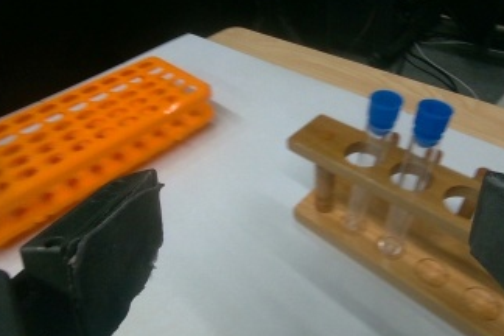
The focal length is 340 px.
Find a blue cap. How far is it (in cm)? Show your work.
Location: (385, 100)
Edge pixels: (381, 135), (387, 90)
Size in pixels = sqrt((387 - 381)^2 + (135 - 90)^2) = 45 px
Physical size ≈ 2.3 cm
Distance = focal length * physical size / size in pixels = 340 * 2.3 / 45 = 17.4 cm
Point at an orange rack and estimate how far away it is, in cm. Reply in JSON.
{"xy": [33, 161], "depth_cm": 28.1}
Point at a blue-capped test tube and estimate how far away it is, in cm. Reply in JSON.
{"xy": [411, 178], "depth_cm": 18.1}
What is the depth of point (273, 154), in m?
0.334
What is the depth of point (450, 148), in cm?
31.7
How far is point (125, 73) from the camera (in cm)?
38.7
